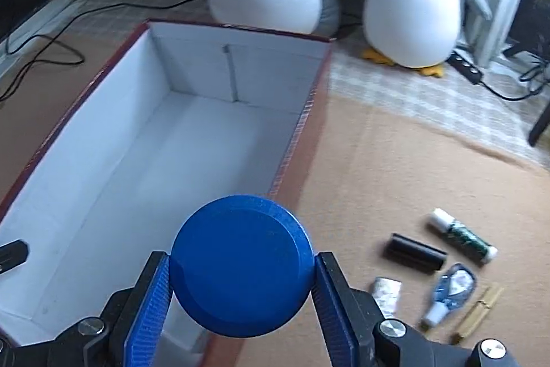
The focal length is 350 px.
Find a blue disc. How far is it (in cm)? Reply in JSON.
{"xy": [243, 258], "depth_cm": 11.1}
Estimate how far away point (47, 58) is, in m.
0.504
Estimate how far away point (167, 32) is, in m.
0.331
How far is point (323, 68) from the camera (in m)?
0.255
